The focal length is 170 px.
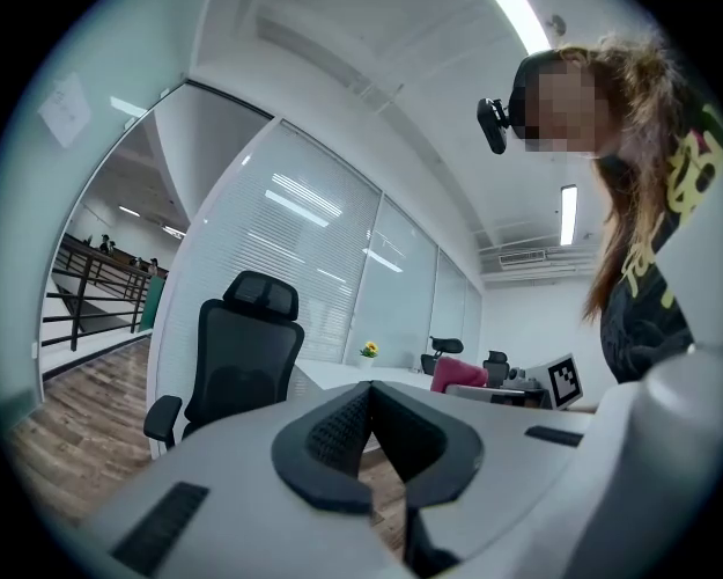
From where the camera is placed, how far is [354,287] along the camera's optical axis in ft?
4.23

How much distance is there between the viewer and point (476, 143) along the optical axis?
1.55 metres

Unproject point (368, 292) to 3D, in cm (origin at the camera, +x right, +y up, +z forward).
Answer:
(5.4, -2.3, 135.6)

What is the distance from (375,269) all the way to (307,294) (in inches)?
23.91

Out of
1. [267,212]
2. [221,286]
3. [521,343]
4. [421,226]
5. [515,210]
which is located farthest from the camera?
[521,343]

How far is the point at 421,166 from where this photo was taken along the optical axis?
6.753 ft

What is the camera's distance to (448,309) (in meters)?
2.23

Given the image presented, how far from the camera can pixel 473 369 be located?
196mm

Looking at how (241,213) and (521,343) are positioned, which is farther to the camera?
(521,343)

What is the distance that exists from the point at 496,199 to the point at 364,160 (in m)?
2.27

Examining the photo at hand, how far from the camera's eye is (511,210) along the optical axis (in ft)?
7.28

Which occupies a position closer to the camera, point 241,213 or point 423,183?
point 241,213

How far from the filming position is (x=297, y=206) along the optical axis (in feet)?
3.46

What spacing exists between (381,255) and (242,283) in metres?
1.08

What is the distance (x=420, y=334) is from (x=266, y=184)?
187.2 centimetres

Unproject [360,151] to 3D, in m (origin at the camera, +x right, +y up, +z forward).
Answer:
(-0.018, 1.301, 1.391)

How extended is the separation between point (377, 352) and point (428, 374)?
1.984 feet

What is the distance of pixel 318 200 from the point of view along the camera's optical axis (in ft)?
3.78

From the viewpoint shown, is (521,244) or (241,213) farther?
(521,244)

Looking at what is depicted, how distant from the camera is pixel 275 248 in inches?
37.94

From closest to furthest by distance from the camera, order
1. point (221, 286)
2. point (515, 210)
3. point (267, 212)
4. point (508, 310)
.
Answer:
1. point (221, 286)
2. point (267, 212)
3. point (515, 210)
4. point (508, 310)

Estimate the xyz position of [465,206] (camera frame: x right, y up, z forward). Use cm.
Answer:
(177.3, 142.7, 255.4)

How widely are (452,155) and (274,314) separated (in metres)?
2.73
